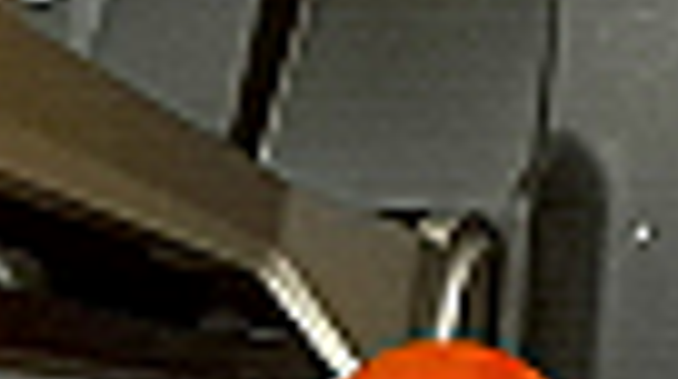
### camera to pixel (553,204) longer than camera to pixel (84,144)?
Yes.

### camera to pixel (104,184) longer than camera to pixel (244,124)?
No.

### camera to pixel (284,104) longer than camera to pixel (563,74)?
Yes.

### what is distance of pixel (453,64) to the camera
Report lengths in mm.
532

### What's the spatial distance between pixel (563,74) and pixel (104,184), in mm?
276

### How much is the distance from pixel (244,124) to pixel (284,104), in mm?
35

